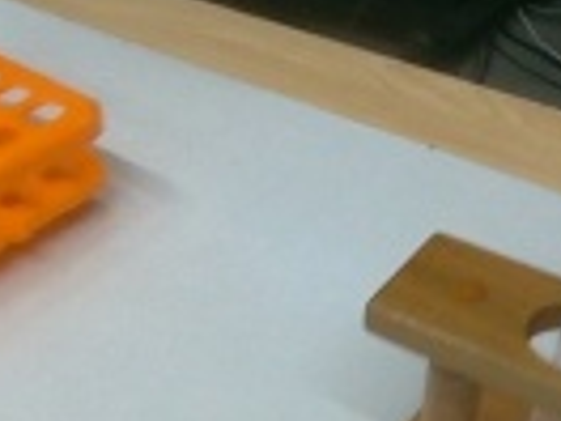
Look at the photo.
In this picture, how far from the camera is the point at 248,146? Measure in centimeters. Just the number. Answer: 43.5
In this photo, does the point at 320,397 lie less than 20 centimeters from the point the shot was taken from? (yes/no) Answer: no
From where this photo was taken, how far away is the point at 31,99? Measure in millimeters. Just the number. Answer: 383
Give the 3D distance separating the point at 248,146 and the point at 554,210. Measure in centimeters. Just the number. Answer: 14.2
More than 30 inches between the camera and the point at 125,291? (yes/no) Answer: no
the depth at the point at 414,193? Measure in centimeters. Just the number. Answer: 40.0
